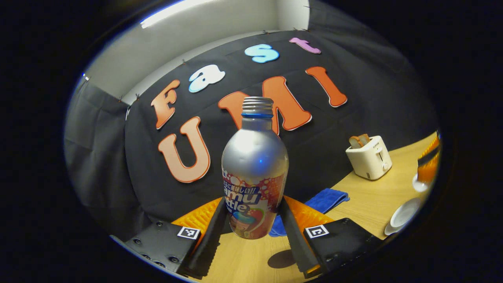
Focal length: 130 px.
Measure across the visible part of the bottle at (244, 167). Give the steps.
True size ≈ 5.4 cm
Edge pixels: (221, 167), (288, 167)
Size in pixels = 288 - 221 = 67 px
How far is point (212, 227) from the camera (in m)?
0.07
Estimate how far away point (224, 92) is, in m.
0.56
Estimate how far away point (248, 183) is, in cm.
9.0
